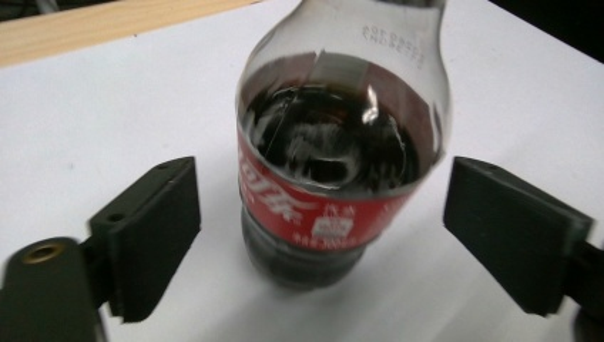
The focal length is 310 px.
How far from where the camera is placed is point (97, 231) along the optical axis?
63 millimetres

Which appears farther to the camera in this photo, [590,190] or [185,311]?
[590,190]

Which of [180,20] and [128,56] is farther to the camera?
[180,20]

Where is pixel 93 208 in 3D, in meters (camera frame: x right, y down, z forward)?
(-0.114, 0.020, 0.167)

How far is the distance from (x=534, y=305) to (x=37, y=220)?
212 mm

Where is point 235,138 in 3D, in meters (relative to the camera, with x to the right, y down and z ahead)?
(-0.044, -0.022, 0.207)

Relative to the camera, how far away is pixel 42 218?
0.526 ft

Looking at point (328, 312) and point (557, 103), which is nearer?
point (328, 312)

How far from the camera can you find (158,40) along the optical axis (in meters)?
0.256

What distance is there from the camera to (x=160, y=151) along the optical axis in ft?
0.635

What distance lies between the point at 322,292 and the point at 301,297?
11 mm

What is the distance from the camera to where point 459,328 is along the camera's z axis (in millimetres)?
157

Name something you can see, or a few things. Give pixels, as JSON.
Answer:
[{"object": "bottle", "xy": [342, 164]}]

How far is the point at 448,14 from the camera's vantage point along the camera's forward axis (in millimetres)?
351

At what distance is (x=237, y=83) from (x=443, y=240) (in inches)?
7.15

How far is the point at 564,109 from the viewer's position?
0.278 m

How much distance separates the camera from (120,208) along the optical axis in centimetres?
6.9

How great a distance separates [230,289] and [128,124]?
0.129 m
